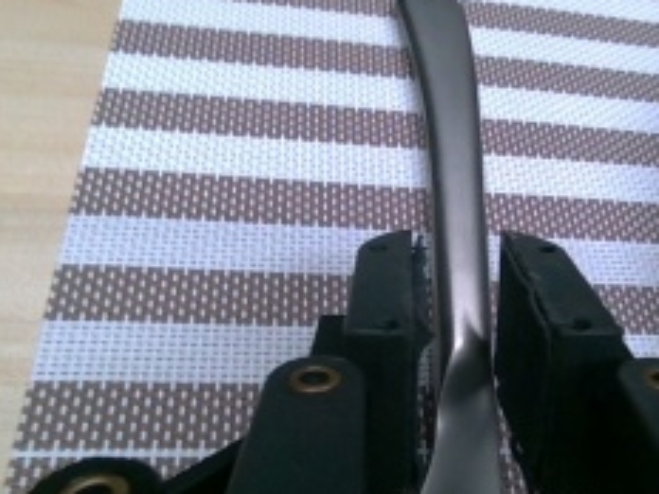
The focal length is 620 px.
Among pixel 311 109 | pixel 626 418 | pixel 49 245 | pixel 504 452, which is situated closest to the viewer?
pixel 626 418

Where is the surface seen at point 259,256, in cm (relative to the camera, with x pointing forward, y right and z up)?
(12.4, -1.3, -0.2)

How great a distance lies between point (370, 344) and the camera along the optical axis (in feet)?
0.241

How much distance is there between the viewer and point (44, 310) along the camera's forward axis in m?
0.116

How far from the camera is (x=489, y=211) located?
0.127 meters

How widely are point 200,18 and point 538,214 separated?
96 millimetres

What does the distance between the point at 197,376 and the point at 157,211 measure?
0.036 m

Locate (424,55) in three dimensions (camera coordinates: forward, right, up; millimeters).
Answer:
(148, 23, 47)

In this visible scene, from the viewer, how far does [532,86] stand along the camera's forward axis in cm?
15.5

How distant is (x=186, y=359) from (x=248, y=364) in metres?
0.011

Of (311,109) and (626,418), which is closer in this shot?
(626,418)

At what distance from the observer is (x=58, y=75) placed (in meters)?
0.145

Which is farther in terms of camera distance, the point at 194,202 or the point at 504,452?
the point at 194,202

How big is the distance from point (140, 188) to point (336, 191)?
4.0cm

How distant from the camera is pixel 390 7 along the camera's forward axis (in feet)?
0.547

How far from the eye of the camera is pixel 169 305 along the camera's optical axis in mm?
118

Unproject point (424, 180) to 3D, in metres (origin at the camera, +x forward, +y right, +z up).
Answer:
(0.136, 0.021, 0.015)

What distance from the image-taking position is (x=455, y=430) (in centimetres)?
8.9

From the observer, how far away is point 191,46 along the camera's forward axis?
6.01 inches

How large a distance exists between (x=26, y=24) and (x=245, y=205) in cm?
7.2

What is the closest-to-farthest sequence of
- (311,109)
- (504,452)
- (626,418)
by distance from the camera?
(626,418) < (504,452) < (311,109)

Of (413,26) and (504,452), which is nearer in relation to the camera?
(504,452)

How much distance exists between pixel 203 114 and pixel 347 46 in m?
0.042
